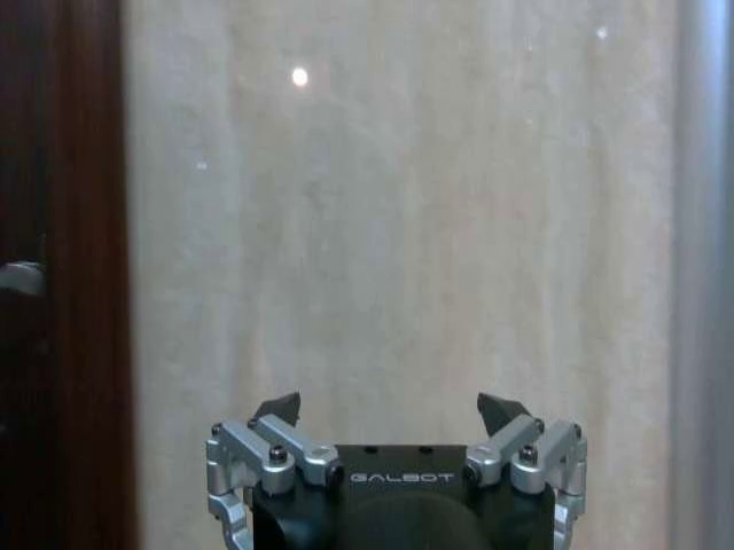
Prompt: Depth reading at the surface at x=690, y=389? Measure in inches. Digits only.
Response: 14.2

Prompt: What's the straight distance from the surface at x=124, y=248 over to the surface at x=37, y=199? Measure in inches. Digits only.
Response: 2.6

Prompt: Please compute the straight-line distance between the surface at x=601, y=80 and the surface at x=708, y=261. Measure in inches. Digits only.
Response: 6.5

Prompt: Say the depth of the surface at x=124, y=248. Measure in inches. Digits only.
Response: 12.3

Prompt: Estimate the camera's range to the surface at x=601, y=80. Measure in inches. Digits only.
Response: 14.6

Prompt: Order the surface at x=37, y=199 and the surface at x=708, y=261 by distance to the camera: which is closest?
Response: surface at x=37, y=199

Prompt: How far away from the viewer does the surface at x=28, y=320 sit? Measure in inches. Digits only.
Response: 11.7

